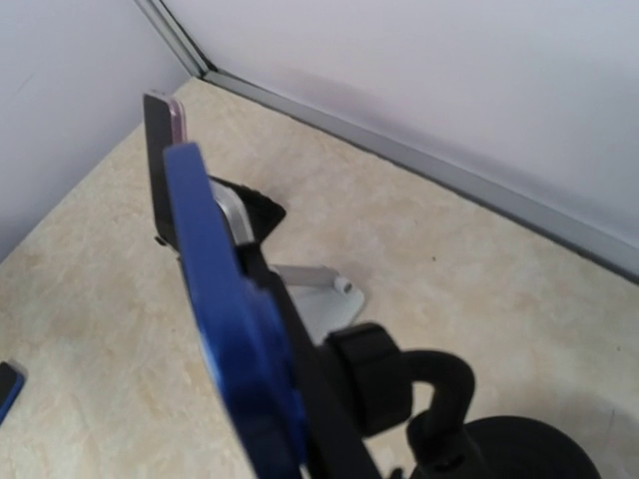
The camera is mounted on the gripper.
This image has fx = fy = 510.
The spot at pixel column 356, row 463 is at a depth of 3 inches.
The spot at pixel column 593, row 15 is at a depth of 9 inches.
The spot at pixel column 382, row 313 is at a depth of 16 inches.
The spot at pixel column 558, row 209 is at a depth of 15 inches.
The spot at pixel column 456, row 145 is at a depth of 17 inches.
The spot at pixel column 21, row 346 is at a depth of 24 inches.
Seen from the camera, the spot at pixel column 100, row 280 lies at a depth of 24 inches.
